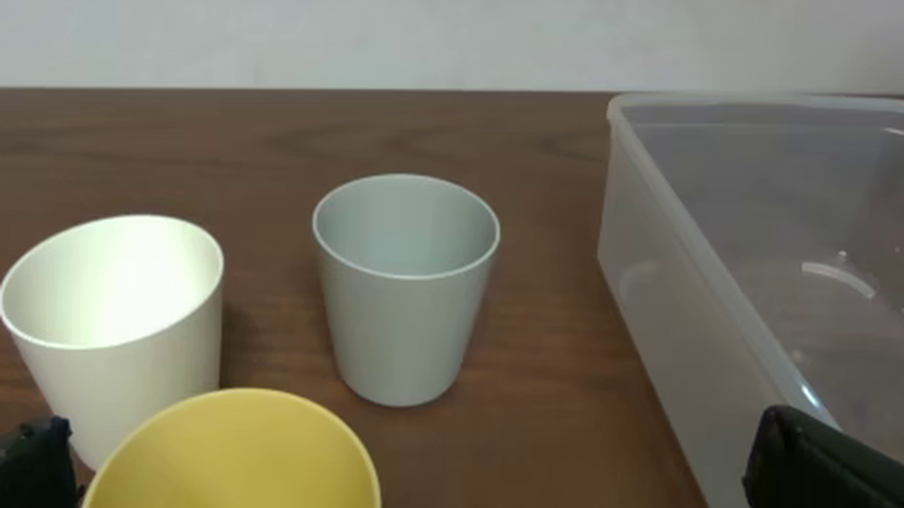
What move in the plane normal to the approach direction makes the tool tip face the yellow cup seen at 231,500 head-on (cm)?
Answer: left 5.3 centimetres, down 11.5 centimetres
gripper to the container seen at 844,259: go left or go right?
Answer: right
L/R offset to the white cup seen at 405,229 from the tips (cm)?
Answer: right 0.3 centimetres
How far to go forward till I'm level with the white cup seen at 405,229 (cm)?
Answer: approximately 21.8 centimetres
